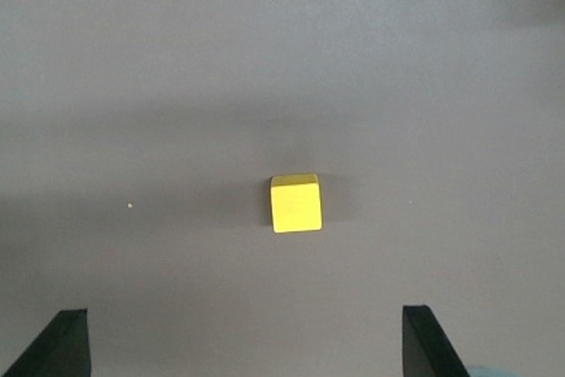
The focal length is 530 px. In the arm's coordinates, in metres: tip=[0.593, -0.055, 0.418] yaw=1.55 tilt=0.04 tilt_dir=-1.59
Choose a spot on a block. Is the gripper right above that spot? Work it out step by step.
Block: pixel (294, 201)
Going straight down, the gripper lands at: (282, 133)
Offset right in the picture ≈ 0.012 m
Offset up in the picture ≈ -0.065 m
Picture right, in the arm's axes = (cos(yaw), sin(yaw)) = (cos(1.55), sin(1.55)) = (0.021, 1.000)
Picture up, in the arm's axes = (-sin(yaw), cos(yaw)) = (-1.000, 0.021)
Move = offset right · picture right + offset up · picture up = 0.012 · (0.021, 1.000) + (-0.065) · (-1.000, 0.021) = (0.065, 0.011) m
Goal = tip + move = (0.593, -0.055) + (0.065, 0.011) = (0.658, -0.044) m
Distance to move = √(0.065² + 0.011²) = 0.066 m
Lined up (within 0.02 m)? 0.066 ≥ 0.02, so no
